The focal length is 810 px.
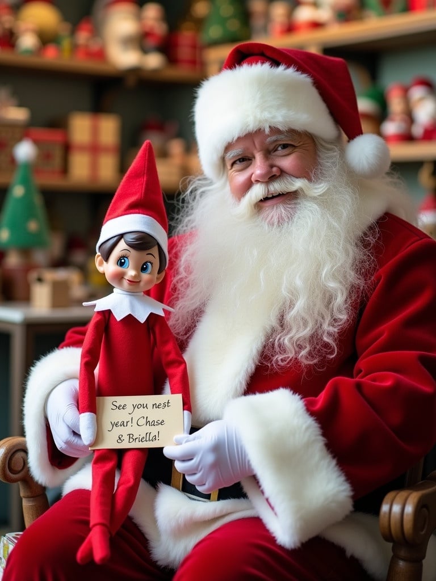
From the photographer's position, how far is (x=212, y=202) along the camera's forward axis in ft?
5.48

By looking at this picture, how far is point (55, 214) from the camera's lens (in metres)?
3.30

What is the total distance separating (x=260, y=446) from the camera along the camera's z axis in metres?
1.19

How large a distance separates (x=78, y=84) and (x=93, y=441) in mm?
2441

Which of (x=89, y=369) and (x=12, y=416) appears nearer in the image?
(x=89, y=369)

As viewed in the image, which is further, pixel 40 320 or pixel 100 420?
pixel 40 320

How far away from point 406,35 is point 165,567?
6.55 feet

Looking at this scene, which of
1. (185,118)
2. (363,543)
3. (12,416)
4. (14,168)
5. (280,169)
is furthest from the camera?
(185,118)

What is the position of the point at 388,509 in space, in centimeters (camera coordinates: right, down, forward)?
(24, 31, 116)

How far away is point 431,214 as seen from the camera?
8.46 ft

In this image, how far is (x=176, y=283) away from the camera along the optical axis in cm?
163

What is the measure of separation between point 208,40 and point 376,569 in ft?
8.03

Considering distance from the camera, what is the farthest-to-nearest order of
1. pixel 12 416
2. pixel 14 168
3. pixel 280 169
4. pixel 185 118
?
pixel 185 118, pixel 14 168, pixel 12 416, pixel 280 169

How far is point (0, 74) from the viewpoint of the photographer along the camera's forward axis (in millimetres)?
3197

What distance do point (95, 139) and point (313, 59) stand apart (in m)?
1.76

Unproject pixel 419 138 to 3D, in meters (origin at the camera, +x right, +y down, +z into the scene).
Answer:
(0.67, -0.51, 2.70)

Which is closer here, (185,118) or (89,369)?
(89,369)

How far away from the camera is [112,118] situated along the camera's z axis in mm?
3186

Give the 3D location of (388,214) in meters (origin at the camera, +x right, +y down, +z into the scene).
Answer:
(0.32, -0.14, 1.50)

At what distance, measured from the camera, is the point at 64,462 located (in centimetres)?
149

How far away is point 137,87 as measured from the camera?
3.59 meters

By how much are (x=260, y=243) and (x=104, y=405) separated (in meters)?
0.43

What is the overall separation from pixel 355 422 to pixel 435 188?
1.73 m
